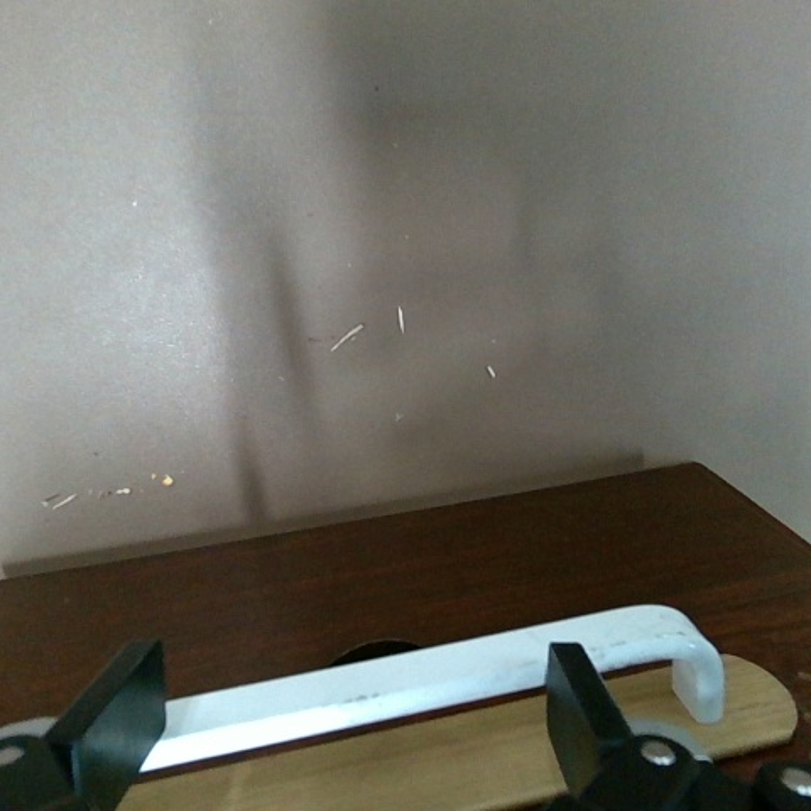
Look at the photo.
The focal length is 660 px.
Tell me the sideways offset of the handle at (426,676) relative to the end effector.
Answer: Right: 0.7 in.
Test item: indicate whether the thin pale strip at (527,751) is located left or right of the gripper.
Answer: Right.
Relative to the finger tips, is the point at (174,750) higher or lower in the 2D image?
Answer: Lower.
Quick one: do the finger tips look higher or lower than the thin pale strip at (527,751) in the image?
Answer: Higher.
